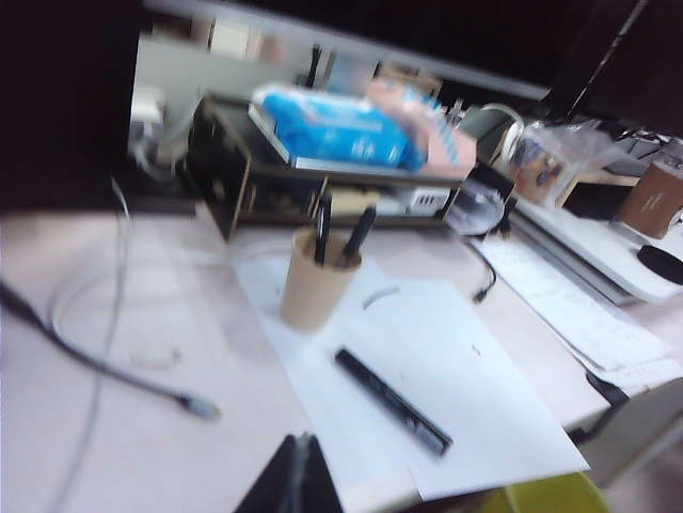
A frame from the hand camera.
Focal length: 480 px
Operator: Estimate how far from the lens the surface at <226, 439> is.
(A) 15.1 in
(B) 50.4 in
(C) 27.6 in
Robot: (A)
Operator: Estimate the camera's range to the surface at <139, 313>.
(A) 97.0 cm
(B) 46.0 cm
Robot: (B)
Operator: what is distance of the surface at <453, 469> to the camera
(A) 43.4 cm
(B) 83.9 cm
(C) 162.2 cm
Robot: (A)
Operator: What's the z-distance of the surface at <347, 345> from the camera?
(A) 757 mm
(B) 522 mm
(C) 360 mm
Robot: (B)
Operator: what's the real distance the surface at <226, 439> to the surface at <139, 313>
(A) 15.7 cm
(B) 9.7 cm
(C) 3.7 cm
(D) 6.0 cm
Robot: (A)
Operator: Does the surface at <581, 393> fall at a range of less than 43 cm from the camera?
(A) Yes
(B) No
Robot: (B)
